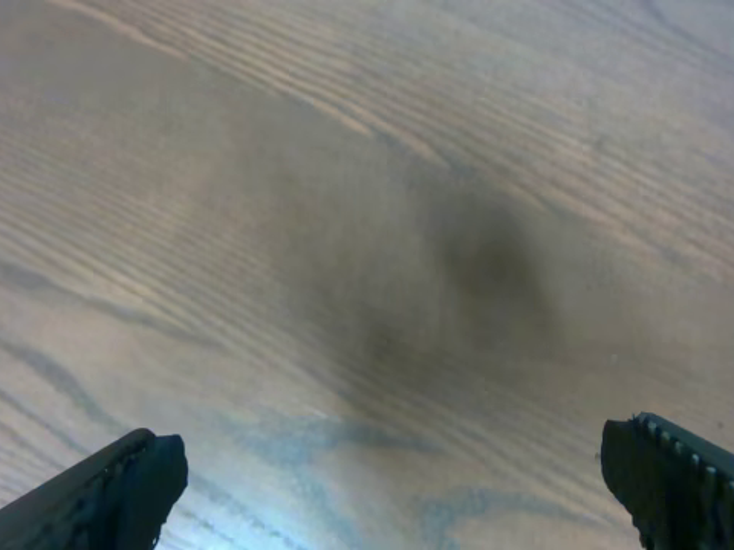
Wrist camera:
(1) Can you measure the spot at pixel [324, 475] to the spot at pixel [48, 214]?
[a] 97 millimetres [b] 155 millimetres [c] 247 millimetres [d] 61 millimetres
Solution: c
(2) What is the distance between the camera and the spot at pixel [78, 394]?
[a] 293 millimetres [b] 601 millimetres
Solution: a
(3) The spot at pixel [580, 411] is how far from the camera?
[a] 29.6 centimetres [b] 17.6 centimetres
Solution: a
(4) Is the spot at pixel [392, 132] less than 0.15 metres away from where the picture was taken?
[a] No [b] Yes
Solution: a
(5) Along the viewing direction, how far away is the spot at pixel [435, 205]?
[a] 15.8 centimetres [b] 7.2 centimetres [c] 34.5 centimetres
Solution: c
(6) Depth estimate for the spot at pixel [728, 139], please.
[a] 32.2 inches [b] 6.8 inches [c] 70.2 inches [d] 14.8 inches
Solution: d
